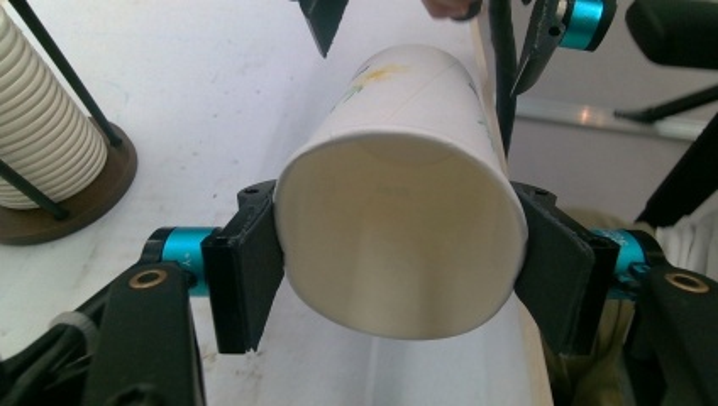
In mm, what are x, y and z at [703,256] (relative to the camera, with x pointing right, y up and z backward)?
(289, -46, -304)

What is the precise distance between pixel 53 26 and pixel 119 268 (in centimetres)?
31.6

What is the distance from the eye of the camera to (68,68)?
0.214 metres

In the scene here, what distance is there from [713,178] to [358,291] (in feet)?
1.580

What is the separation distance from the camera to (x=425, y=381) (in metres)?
0.188

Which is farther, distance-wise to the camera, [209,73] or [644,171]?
[644,171]

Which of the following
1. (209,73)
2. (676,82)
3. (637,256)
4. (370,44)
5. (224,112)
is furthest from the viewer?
(676,82)

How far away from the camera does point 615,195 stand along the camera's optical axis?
92.3 centimetres

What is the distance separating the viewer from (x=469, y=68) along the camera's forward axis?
347 millimetres

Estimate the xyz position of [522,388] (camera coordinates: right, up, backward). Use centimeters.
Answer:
(8.5, -9.6, -18.6)

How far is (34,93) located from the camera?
19.6 centimetres

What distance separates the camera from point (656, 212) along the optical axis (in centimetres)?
44.6

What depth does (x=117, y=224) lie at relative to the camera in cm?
23.9

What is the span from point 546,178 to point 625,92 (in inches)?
19.53

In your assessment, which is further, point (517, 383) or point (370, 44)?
point (370, 44)

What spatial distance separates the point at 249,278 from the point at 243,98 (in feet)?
0.880

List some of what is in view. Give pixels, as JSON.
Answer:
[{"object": "cup", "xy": [398, 244]}]

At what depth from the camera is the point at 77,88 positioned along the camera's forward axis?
0.731 feet
